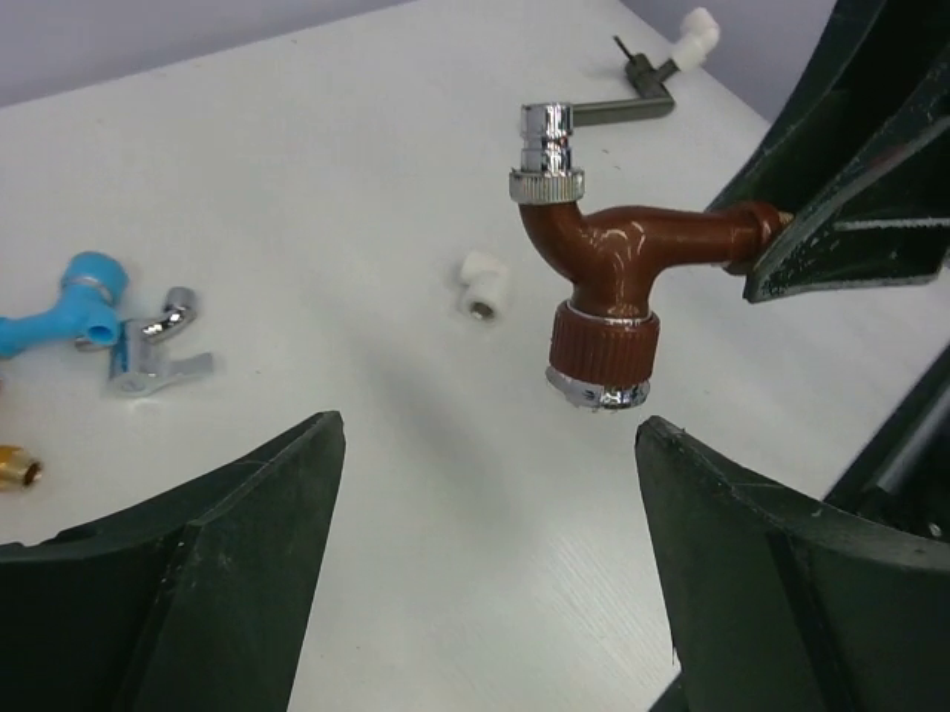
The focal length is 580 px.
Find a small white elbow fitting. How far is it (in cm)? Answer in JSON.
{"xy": [483, 275], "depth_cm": 48.5}
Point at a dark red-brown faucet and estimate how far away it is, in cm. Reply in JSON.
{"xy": [615, 251], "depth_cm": 18.5}
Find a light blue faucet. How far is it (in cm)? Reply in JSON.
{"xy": [94, 282], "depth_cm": 40.2}
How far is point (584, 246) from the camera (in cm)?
18.3
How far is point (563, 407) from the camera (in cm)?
47.3
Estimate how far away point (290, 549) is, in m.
0.112
